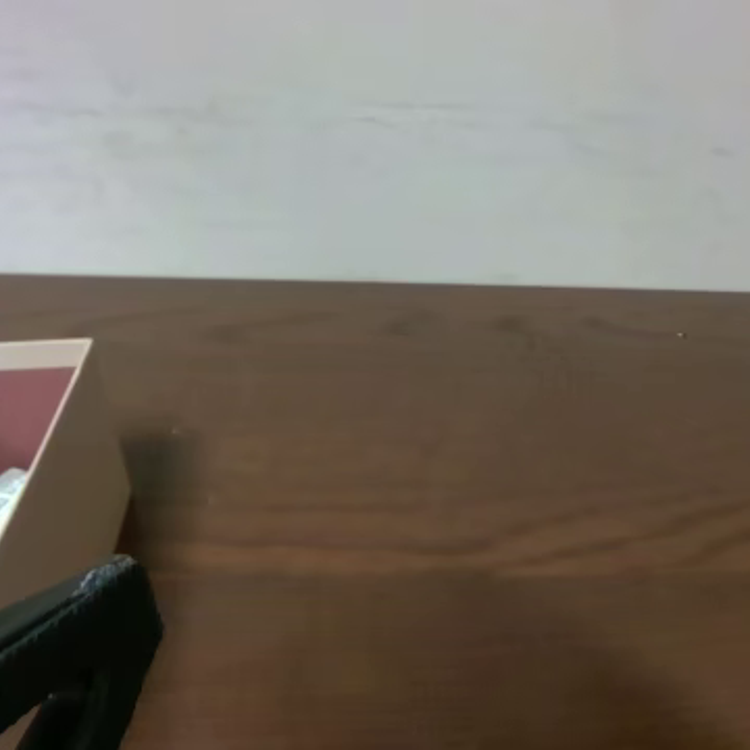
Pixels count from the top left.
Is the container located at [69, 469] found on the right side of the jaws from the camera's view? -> No.
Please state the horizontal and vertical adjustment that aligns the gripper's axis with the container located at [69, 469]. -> The sideways and vertical offset from the gripper's axis to the container located at [69, 469] is 0.160 metres left and 0.075 metres down.
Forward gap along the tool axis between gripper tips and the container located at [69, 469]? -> The container located at [69, 469] lies ahead of the gripper tips, along the gripper axis, by 0.154 metres.
